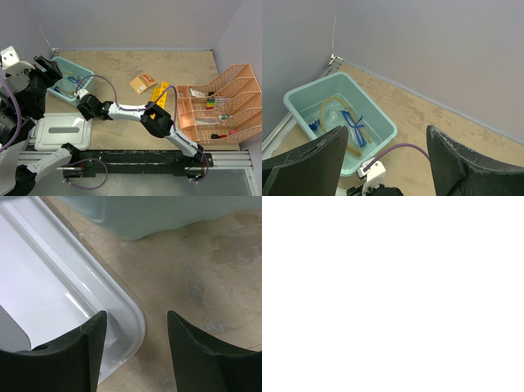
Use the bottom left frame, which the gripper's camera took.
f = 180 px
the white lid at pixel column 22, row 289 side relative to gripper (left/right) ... left
